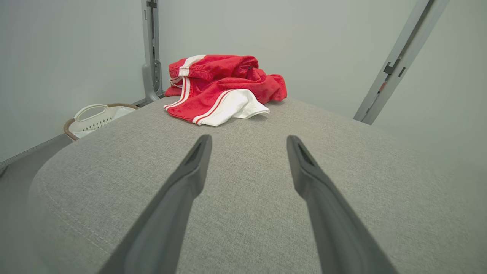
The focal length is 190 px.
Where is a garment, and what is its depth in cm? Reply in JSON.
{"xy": [224, 87], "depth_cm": 36.9}
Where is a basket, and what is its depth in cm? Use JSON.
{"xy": [91, 117], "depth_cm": 63.2}
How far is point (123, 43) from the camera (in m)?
0.68
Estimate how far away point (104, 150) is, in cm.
24.9
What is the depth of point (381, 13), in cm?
57.6
